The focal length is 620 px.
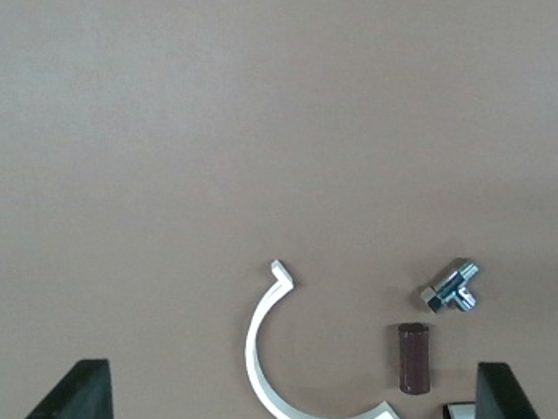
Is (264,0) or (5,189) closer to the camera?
(264,0)

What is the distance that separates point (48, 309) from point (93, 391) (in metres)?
0.515

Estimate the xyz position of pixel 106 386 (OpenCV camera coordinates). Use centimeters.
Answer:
(-4.2, 4.3, 15.9)

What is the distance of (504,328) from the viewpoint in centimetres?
59.6

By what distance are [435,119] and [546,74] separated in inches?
4.47

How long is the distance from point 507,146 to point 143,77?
13.88 inches

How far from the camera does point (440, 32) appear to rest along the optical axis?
56.4cm

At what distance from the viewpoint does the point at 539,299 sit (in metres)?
0.590

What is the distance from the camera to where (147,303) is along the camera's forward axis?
61.9 centimetres

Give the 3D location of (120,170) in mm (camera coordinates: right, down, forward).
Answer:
(-150, -38, 604)

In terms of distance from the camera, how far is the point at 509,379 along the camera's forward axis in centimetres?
13.8

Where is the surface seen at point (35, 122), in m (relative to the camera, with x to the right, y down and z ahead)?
(-0.230, -0.084, 0.604)

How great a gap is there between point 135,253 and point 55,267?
7.9 centimetres

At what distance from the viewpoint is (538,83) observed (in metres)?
0.563

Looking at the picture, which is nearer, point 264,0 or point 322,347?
point 264,0

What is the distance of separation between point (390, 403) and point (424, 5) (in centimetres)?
38.6

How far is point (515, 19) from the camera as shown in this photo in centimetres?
55.7

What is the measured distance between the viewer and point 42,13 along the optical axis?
1.936ft

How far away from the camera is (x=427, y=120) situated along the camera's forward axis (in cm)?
57.5

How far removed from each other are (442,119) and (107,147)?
31.9cm

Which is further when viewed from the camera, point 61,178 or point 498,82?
point 61,178
